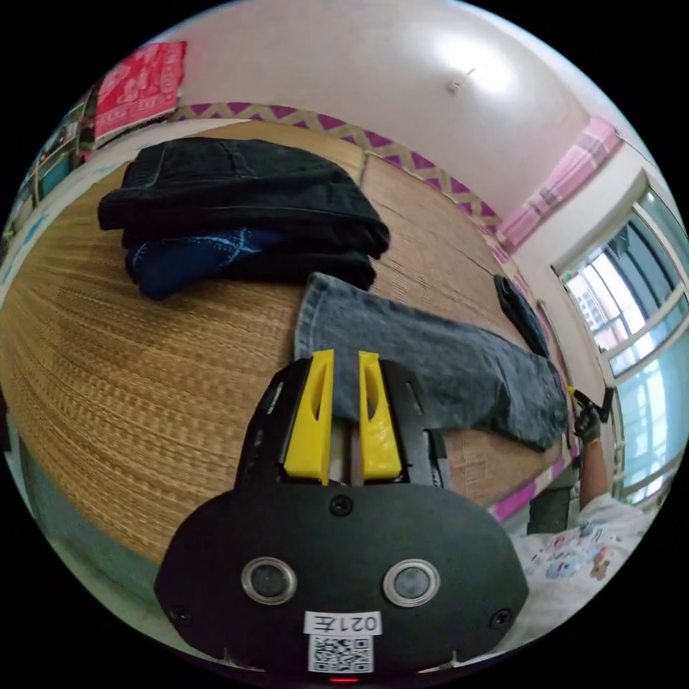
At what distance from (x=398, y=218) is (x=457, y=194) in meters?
1.36

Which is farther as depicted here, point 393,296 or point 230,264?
point 393,296

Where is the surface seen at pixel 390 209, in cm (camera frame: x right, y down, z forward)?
(12.3, -41.8, 51.0)

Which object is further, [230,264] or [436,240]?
[436,240]

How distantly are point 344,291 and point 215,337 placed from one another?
0.528ft

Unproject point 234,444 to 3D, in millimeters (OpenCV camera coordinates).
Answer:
(-96, 79, 143)

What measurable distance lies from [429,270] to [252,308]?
1.249ft

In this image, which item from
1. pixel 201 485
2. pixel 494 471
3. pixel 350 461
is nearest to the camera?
pixel 201 485

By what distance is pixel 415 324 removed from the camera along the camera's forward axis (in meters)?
0.30

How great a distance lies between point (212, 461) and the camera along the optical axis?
129 millimetres

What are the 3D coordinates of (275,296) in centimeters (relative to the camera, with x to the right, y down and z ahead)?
(-8.5, -6.2, 22.4)

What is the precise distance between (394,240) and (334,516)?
0.48 meters

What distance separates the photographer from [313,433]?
0.07 m

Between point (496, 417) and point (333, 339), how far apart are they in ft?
1.05

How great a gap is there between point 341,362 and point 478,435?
0.25 m

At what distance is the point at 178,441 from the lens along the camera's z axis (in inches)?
4.83

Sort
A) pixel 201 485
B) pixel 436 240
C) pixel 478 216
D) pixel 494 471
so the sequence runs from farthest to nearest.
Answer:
pixel 478 216, pixel 436 240, pixel 494 471, pixel 201 485

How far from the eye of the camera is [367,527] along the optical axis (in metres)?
0.04

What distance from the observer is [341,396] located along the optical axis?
206mm

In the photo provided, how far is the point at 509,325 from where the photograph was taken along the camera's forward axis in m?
0.50

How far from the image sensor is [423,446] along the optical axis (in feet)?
0.22

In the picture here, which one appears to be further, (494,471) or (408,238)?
(408,238)

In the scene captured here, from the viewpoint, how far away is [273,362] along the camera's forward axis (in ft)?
0.62
